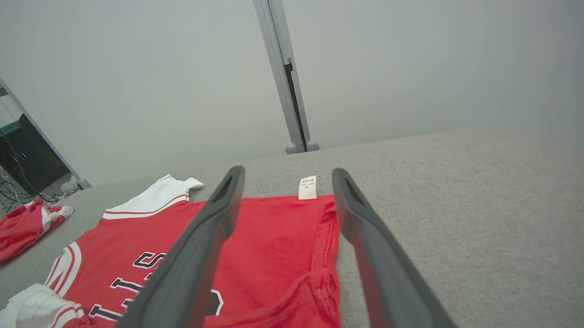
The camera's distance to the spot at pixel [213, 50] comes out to 60.9 centimetres.
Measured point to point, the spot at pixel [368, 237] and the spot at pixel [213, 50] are 67.3 centimetres apart.
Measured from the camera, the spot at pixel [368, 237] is 7.2 centimetres away.
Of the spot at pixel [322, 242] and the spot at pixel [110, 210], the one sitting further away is the spot at pixel [110, 210].
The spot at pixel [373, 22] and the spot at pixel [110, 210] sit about 68.1 centimetres from each other.
